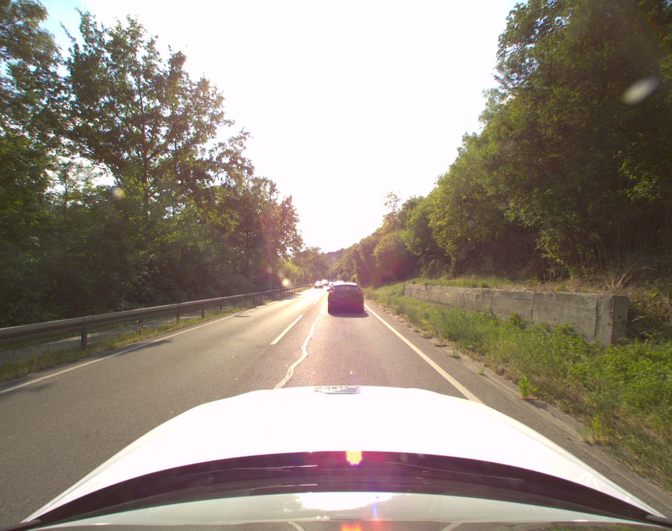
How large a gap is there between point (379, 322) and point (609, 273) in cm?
623

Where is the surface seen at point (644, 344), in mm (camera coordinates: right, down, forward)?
(4479, 1133, 4143)

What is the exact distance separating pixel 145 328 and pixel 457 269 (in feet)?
51.0

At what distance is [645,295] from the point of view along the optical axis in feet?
16.7

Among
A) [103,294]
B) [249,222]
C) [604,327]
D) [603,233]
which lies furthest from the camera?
[249,222]

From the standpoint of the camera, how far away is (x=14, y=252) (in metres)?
8.10

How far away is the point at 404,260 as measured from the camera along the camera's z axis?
1197 inches

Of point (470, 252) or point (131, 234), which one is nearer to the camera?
point (131, 234)

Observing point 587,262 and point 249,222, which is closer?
point 587,262

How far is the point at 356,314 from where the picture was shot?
42.0 feet

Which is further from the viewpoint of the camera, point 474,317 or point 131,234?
point 131,234

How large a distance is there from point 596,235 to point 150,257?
18.4 m

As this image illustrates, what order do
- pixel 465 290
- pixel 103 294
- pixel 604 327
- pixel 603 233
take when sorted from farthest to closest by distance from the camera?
pixel 103 294 → pixel 465 290 → pixel 603 233 → pixel 604 327

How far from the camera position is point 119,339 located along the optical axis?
744 centimetres

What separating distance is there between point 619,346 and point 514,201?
669 cm

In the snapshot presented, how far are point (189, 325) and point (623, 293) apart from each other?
12.0 m

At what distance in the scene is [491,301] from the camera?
340 inches

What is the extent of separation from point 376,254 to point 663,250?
29.8 metres

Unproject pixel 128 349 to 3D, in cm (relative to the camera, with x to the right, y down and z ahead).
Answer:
(-487, 196, 660)

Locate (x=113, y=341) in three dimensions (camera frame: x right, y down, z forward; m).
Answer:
(-5.74, 1.95, 7.25)

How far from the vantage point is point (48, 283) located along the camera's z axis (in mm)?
9171

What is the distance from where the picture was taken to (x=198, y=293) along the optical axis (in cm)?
1970

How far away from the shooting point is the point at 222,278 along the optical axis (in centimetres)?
2190
